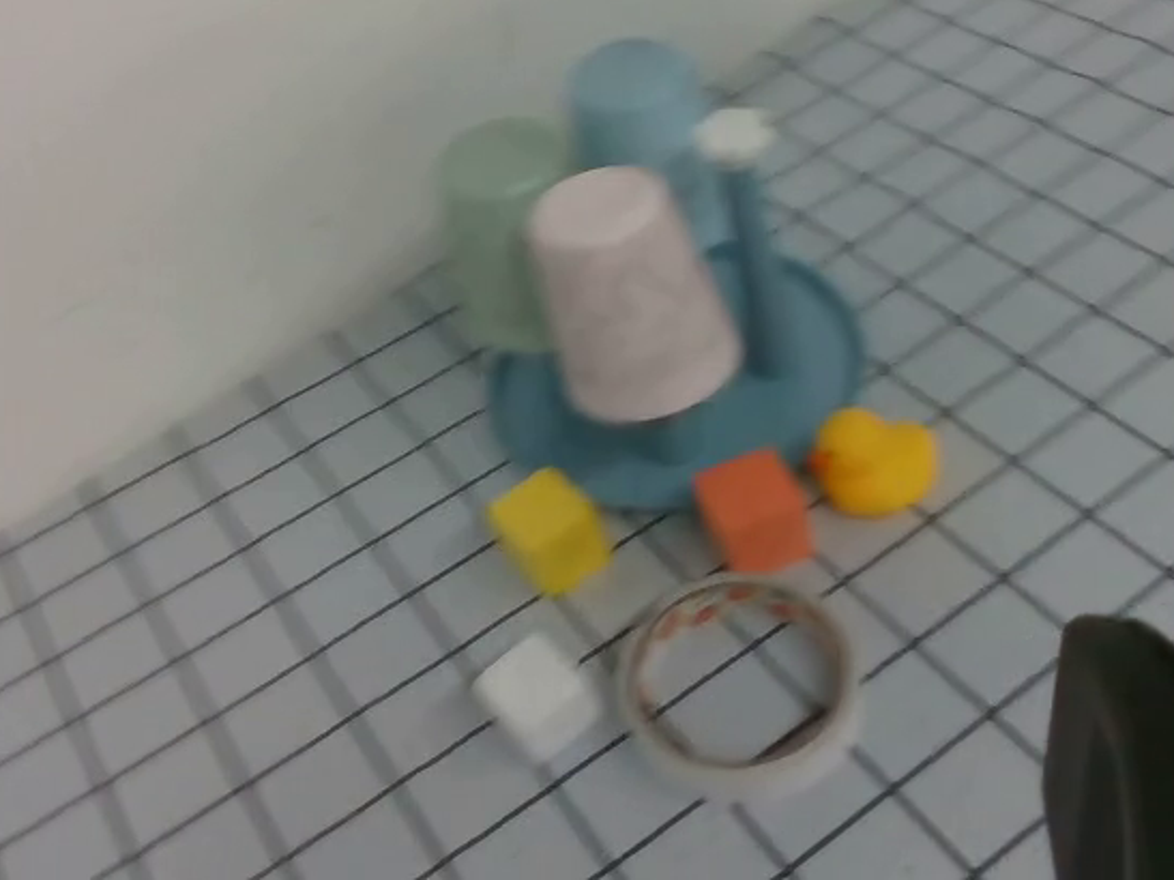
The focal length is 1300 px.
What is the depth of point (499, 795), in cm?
48.2
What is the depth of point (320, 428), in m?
0.643
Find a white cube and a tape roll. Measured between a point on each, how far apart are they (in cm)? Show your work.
White cube: pixel (531, 687), depth ≈ 48.4 cm
Tape roll: pixel (816, 745), depth ≈ 46.4 cm
Offset in the image plane ≈ 10.4 cm
Depth offset = 48.4 - 46.4 = 2.0 cm
Distance = sqrt(offset in the image plane^2 + depth offset^2) = sqrt(10.4^2 + 2.0^2) = 10.6 cm
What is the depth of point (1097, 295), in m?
0.625
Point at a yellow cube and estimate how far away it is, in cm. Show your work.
Location: (550, 526)
Edge pixels: (520, 483), (583, 578)
Size in the image = sqrt((583 - 520)^2 + (578 - 483)^2) = 114 px
True size ≈ 4.7 cm
Depth = focal length * true size / size in the image = 1300 * 4.7 / 114 = 53.6 cm
